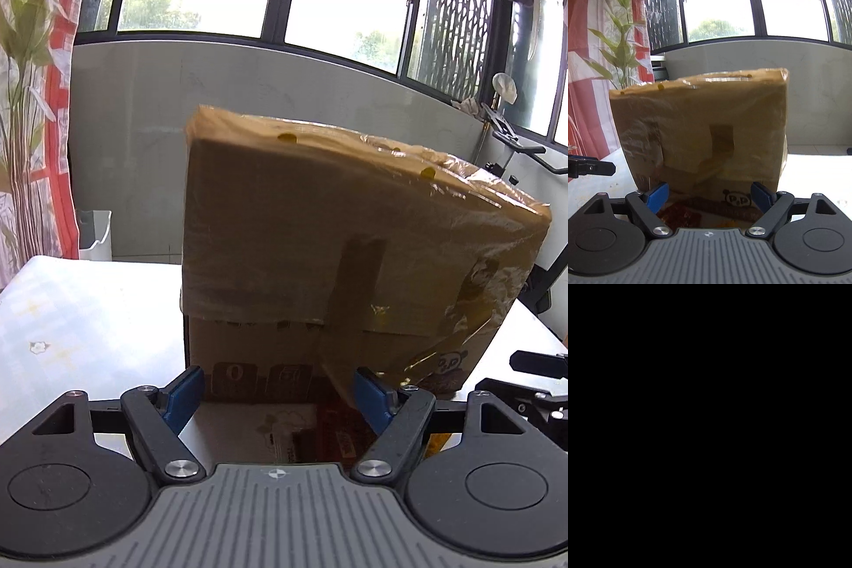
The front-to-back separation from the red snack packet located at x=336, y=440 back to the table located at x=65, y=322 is 7.0 cm.
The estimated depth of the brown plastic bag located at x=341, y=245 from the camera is 19.9 cm.
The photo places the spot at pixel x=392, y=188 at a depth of 17.9 cm.
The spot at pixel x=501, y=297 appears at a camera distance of 24.6 cm.
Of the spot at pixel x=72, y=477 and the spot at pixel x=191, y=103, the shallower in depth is the spot at pixel x=72, y=477.
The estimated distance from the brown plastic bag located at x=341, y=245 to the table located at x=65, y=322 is 31.2 cm.
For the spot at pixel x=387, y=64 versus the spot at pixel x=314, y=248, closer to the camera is the spot at pixel x=314, y=248.
